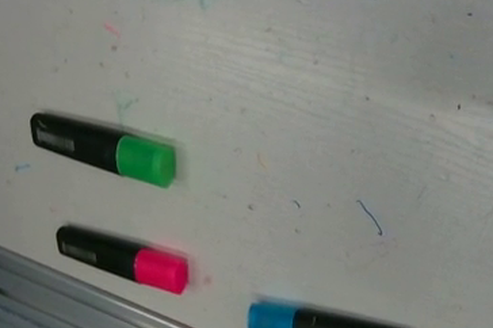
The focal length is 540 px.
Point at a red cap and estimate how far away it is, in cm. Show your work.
Position in the image: (163, 270)
Endpoints: (135, 262), (187, 278)
Apparent size = √((187 − 135)² + (278 − 262)²) = 54 px
Physical size ≈ 3.7 cm
Depth = focal length × physical size ÷ apparent size = 540 × 3.7 ÷ 54 = 37.0 cm
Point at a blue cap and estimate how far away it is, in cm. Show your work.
Position in the image: (271, 320)
Endpoints: (248, 319), (293, 326)
Apparent size = √((293 − 248)² + (326 − 319)²) = 46 px
Physical size ≈ 3.1 cm
Depth = focal length × physical size ÷ apparent size = 540 × 3.1 ÷ 46 = 36.4 cm
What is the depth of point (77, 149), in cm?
33.7
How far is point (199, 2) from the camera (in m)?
0.278
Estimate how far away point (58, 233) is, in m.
0.386
